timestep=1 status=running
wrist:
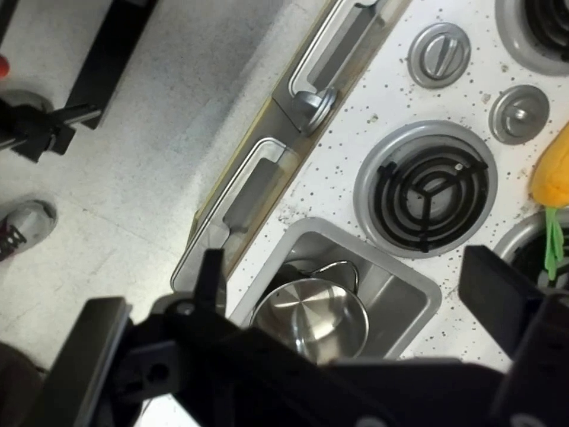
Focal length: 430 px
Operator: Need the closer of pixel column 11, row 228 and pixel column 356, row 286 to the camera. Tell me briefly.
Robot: Pixel column 356, row 286, it seems.
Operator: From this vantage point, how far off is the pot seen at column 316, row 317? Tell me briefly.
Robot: About 500 millimetres.
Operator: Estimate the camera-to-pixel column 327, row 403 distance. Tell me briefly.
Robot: Somewhere near 75 millimetres.
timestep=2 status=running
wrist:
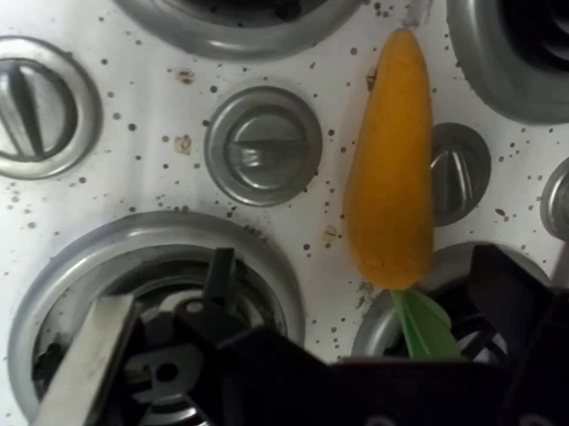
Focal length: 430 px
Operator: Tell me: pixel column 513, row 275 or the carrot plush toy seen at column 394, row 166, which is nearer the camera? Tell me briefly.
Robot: I'd say pixel column 513, row 275.
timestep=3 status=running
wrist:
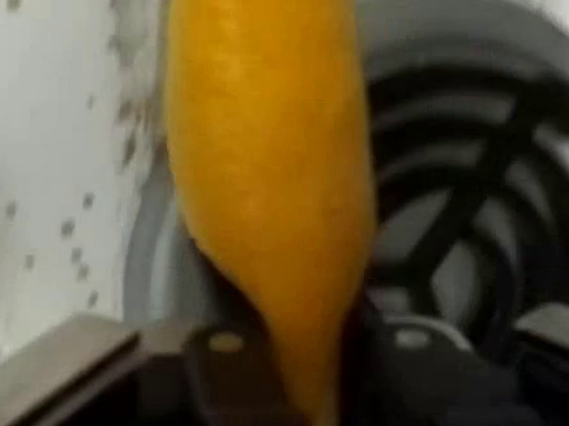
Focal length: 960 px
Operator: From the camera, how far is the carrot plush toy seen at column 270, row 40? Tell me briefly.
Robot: The depth is 146 millimetres.
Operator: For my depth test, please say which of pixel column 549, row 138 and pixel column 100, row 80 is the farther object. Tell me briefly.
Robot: Pixel column 549, row 138, it's more distant.
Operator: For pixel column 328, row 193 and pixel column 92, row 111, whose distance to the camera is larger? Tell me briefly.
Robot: Probably pixel column 92, row 111.
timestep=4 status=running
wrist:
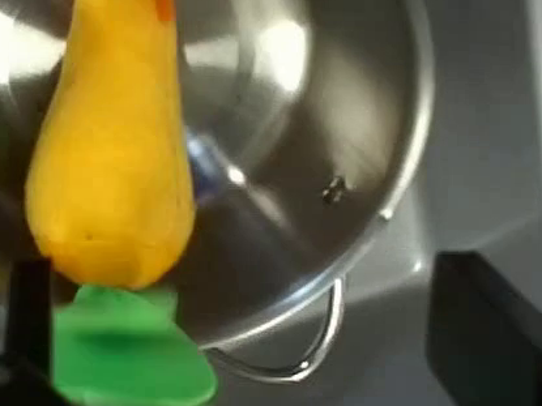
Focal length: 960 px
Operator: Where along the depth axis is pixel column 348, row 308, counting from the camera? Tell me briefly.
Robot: Roughly 368 millimetres from the viewpoint.
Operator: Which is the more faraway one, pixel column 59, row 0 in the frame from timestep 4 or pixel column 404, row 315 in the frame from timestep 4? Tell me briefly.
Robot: The more distant is pixel column 404, row 315 in the frame from timestep 4.
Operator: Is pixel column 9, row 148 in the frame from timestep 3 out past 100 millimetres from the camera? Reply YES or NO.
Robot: YES
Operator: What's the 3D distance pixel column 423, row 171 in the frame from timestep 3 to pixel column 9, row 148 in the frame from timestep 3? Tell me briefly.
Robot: Close to 97 millimetres.
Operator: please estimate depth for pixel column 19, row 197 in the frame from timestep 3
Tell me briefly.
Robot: About 201 millimetres.
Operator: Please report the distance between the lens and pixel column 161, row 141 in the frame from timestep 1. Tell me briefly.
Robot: About 960 millimetres.
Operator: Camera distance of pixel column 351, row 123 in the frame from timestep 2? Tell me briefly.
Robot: Approximately 216 millimetres.
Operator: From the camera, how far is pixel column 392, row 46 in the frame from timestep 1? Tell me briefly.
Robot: Roughly 381 millimetres from the viewpoint.
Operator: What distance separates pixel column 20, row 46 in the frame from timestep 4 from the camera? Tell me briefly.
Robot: The depth is 262 millimetres.
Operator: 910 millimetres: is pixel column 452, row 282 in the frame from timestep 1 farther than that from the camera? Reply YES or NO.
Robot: NO
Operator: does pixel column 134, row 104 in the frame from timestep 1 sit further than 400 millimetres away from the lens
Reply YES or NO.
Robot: YES
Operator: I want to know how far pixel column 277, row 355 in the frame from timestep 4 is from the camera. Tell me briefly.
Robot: Approximately 359 millimetres.
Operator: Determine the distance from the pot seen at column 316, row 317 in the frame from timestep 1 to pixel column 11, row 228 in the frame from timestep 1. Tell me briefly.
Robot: Straight line: 787 millimetres.
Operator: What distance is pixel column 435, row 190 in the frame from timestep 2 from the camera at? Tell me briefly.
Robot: Roughly 235 millimetres.
